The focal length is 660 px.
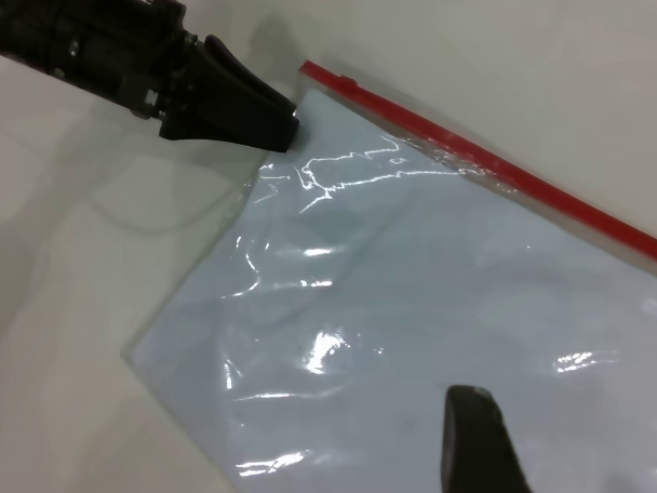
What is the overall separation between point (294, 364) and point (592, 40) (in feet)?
0.749

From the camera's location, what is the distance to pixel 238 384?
0.363m

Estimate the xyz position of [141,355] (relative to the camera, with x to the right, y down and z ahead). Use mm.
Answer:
(-113, 66, 398)

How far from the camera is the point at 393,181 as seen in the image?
1.165ft

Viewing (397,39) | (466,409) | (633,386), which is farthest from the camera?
(397,39)

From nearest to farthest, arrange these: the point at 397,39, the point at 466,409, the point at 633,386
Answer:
the point at 466,409 → the point at 633,386 → the point at 397,39

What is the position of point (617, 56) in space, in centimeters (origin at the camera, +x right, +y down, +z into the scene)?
(14.4, -9.5, 33.3)

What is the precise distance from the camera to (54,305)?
17.06 inches

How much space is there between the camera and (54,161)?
0.477 meters

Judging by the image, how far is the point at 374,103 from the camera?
0.373 meters

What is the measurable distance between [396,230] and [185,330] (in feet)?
0.463

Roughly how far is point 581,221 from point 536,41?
11.1 cm

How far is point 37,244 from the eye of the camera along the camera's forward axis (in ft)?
1.500

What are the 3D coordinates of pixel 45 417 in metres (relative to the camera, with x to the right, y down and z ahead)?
(-0.176, 0.107, 0.411)

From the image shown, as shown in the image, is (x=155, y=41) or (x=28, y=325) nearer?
(x=155, y=41)

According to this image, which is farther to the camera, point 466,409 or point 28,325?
point 28,325

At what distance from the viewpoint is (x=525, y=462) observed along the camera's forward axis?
283mm

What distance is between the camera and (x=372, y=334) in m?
0.339

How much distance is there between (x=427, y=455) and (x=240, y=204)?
7.20 inches

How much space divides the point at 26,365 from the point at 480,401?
0.387 m

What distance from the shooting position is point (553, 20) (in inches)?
13.99

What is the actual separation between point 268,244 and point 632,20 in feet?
0.733

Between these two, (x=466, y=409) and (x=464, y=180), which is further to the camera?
(x=464, y=180)
